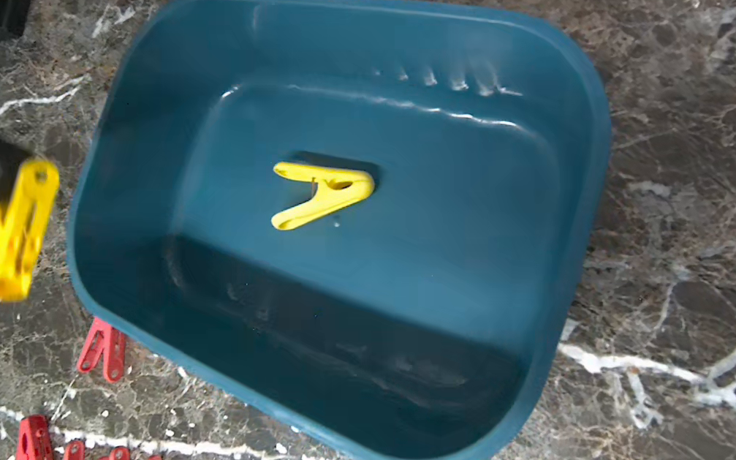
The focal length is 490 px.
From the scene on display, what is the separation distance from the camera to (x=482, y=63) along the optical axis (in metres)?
0.217

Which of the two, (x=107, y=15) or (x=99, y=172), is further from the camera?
(x=107, y=15)

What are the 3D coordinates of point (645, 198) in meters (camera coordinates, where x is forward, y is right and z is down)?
(0.222, 0.120, -0.012)

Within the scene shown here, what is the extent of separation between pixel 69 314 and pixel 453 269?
0.889ft

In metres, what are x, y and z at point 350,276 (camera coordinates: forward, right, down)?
(0.260, -0.010, 0.023)

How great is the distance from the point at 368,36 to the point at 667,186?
0.475ft

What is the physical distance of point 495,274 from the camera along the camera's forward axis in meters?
0.234

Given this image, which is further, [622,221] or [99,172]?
[99,172]

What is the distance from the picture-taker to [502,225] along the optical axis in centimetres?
23.8

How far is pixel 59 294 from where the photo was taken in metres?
0.341

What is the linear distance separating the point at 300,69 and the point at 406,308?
0.142 meters

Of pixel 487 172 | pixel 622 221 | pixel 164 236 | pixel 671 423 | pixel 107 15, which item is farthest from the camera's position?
pixel 107 15

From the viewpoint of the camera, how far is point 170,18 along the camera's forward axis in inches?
10.03

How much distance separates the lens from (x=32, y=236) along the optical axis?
0.596 ft

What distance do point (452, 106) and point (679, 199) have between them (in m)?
0.108

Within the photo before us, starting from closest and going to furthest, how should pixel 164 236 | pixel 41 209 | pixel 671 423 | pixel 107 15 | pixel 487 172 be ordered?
pixel 41 209 → pixel 671 423 → pixel 487 172 → pixel 164 236 → pixel 107 15

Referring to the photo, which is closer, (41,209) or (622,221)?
(41,209)

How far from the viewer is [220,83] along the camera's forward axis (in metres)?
0.303

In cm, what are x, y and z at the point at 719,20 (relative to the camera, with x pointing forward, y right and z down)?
(22.7, 15.3, -8.5)

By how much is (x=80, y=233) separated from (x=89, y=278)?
23 millimetres

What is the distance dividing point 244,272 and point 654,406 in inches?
8.20

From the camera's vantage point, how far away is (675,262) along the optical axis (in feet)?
0.701

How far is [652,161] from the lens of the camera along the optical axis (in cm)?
22.4
